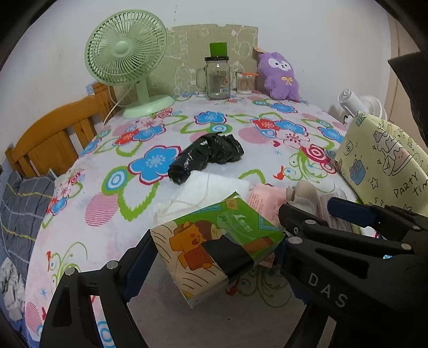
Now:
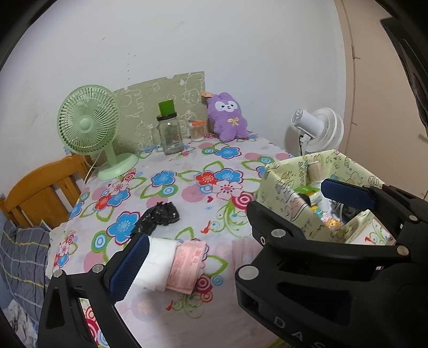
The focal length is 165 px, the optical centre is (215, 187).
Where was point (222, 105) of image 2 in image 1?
[276, 62]
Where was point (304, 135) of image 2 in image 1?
[348, 116]
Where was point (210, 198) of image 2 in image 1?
[276, 143]
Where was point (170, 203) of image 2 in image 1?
[230, 135]
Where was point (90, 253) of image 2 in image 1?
[98, 195]
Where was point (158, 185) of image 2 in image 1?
[205, 123]
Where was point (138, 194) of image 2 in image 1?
[177, 129]
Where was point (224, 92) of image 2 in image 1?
[277, 53]
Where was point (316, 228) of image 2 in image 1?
[421, 184]
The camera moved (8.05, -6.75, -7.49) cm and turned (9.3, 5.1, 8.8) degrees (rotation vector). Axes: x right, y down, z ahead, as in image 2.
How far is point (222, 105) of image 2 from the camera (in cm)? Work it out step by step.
Match in image 1: (276, 62)
Lens distortion: too large to triangulate
Estimated depth ≈ 58.1 cm
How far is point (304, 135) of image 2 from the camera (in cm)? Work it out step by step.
Match in image 1: (348, 116)
Lens distortion: too large to triangulate
Estimated depth ≈ 70.9 cm
